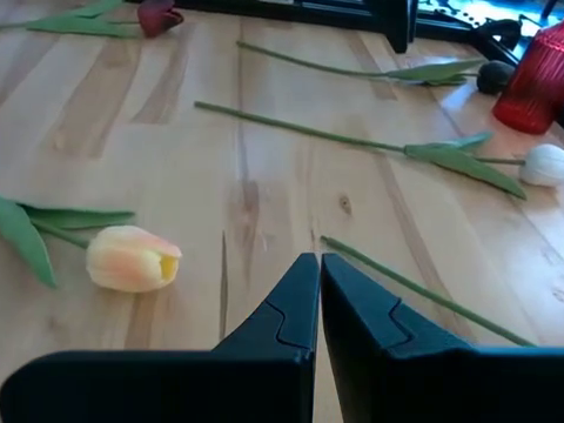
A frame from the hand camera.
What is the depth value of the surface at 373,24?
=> 53.5 centimetres.
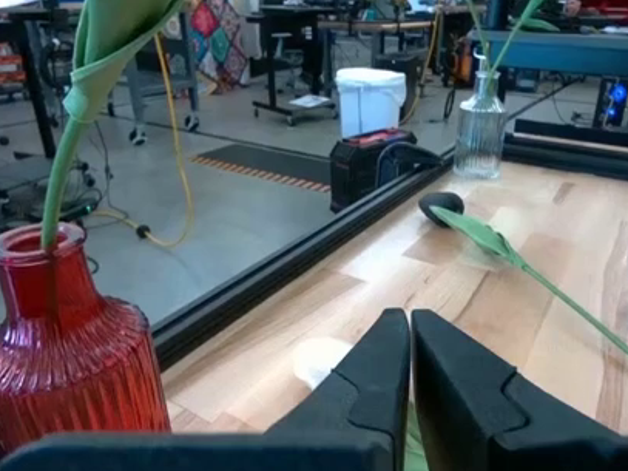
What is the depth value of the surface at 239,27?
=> 577.4 centimetres.
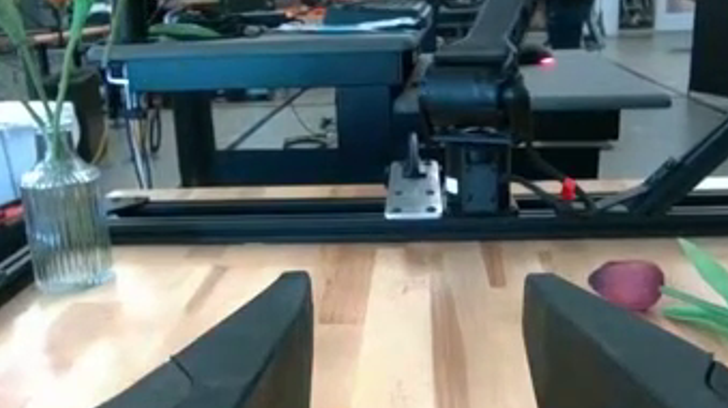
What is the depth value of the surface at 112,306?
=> 50.4 centimetres.
